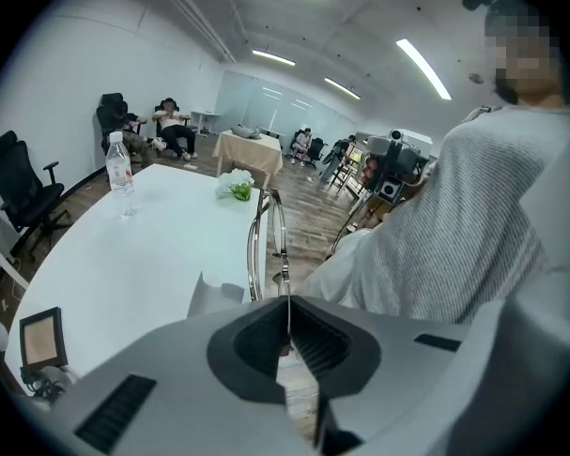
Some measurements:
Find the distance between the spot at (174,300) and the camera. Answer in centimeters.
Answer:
21.9 cm.
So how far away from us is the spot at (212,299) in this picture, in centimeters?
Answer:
25.3 cm.
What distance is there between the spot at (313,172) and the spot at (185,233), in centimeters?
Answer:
442.9 cm.
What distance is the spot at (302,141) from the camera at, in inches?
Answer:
167.8 in.
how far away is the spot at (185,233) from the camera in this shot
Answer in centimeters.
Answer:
34.4 cm.
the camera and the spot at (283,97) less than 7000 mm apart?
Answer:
Yes.
